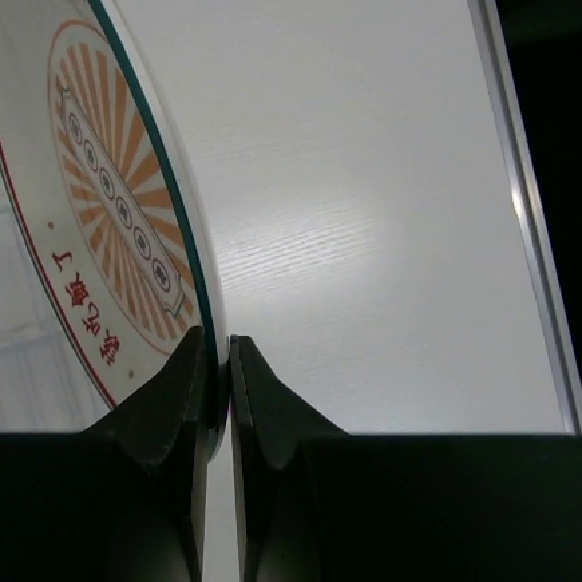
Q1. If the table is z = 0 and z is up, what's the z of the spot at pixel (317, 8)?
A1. Around 0 centimeters

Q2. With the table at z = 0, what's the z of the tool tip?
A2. Around 30 centimeters

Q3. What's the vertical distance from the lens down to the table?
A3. Around 45 centimeters

